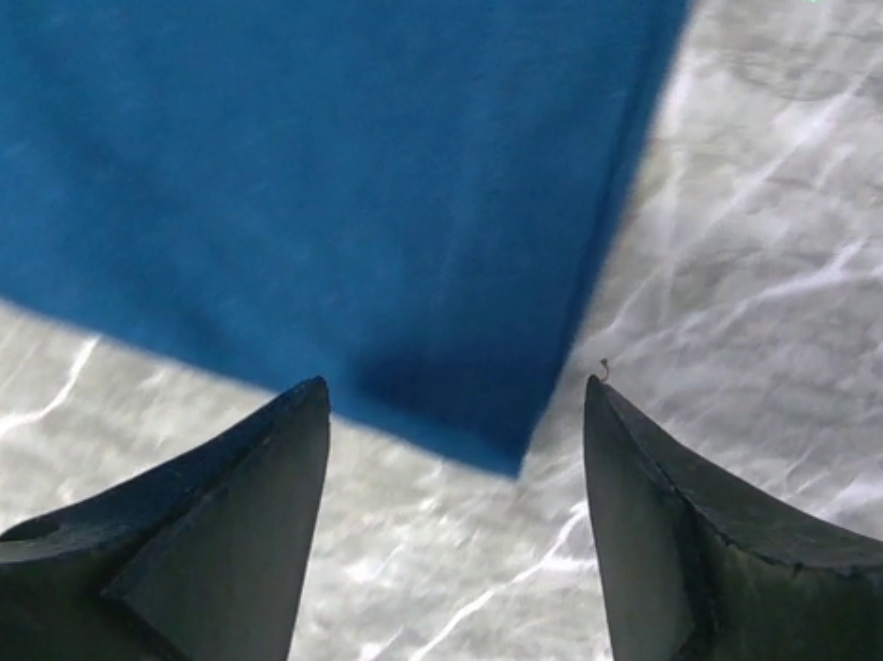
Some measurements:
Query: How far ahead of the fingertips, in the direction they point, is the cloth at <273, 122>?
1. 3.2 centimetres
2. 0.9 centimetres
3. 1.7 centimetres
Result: 1.
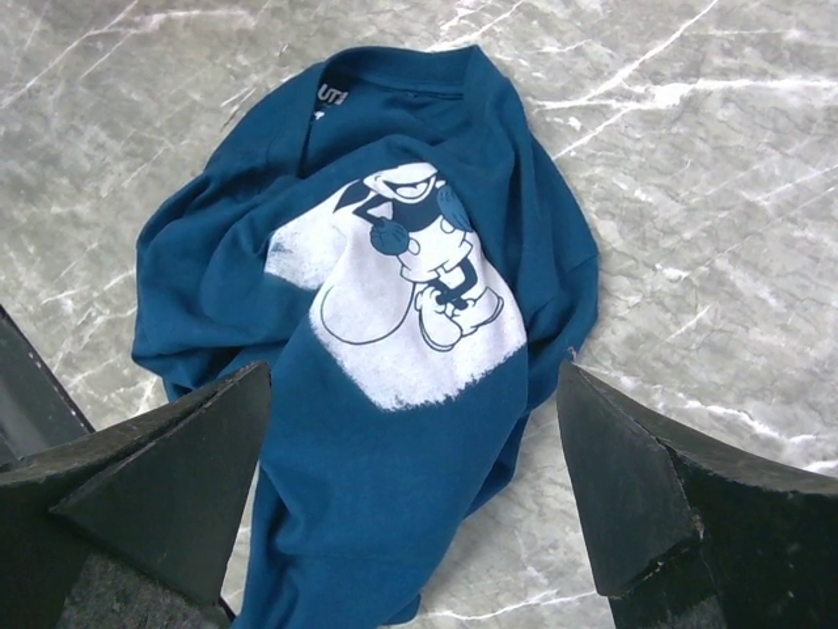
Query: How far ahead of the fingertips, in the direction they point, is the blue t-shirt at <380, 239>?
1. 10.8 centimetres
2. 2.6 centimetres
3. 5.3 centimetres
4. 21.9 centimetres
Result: 1.
